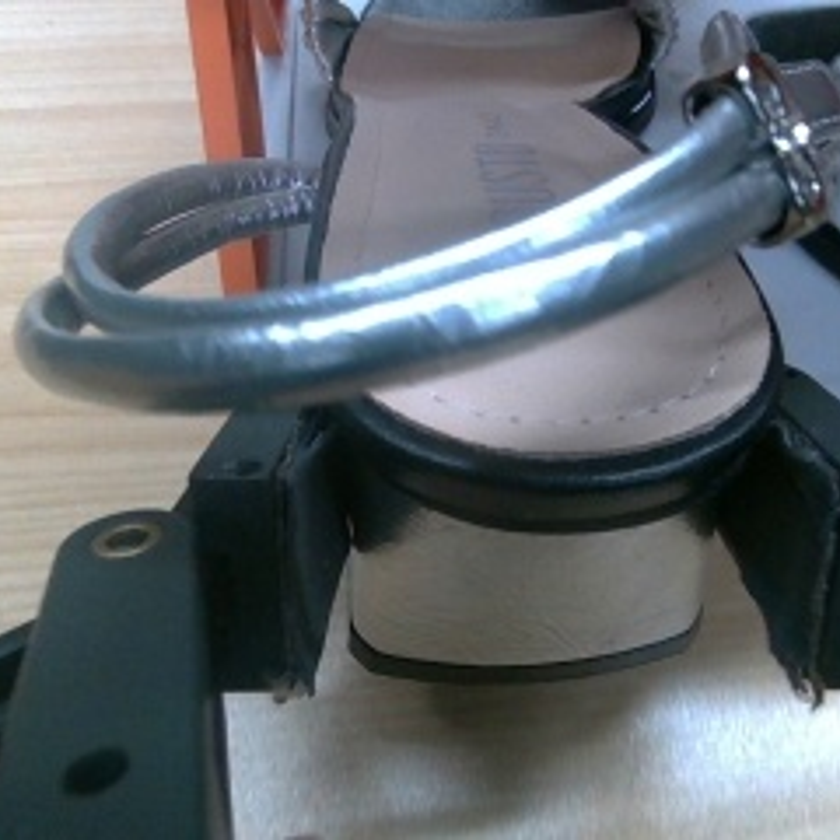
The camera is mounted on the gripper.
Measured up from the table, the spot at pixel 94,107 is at 0 mm.
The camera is 126 mm above the table.
